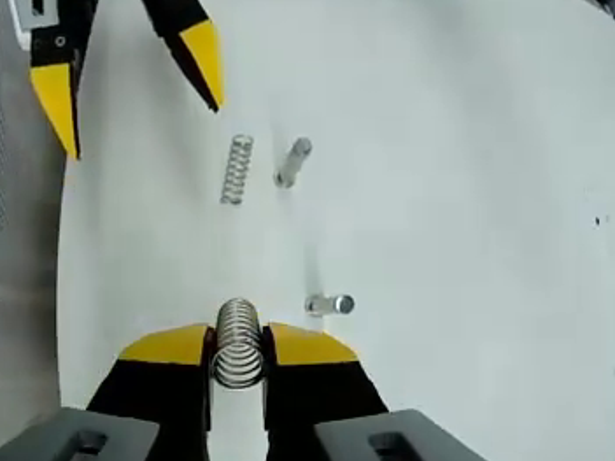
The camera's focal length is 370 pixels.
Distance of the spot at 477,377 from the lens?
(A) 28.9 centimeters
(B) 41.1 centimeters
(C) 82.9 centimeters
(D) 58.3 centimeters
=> A
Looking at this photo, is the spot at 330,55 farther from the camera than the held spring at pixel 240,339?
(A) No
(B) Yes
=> B
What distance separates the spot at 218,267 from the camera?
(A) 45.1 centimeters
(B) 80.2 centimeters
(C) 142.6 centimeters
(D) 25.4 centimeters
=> D
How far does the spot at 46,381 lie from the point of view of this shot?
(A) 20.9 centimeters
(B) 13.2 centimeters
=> A
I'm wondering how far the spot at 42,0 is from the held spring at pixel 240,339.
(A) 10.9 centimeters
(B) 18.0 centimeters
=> B
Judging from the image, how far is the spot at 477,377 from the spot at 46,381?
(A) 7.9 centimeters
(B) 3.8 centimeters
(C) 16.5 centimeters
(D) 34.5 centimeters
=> D
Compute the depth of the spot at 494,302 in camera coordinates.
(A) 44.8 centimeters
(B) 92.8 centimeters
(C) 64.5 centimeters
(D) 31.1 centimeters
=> D
